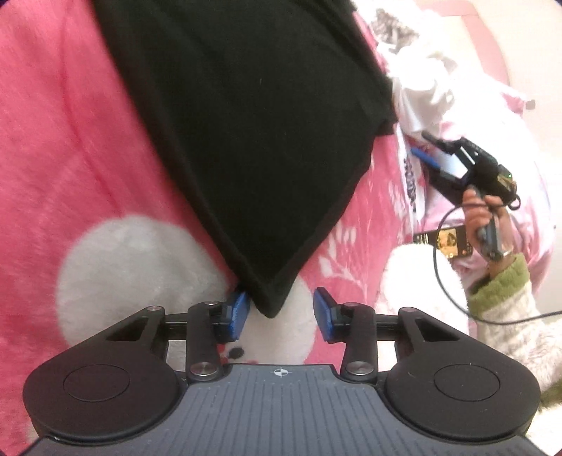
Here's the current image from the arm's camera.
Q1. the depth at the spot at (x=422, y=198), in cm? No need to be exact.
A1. 58cm.

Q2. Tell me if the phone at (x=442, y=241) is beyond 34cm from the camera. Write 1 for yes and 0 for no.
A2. 1

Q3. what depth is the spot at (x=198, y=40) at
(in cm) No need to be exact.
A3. About 10cm from the camera.

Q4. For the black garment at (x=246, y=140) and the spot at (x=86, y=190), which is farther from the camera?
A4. The more distant is the black garment at (x=246, y=140).

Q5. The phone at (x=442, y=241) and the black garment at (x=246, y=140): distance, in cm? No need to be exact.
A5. My estimate is 53cm.

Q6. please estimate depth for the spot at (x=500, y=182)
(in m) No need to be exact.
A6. It's 0.30m away.

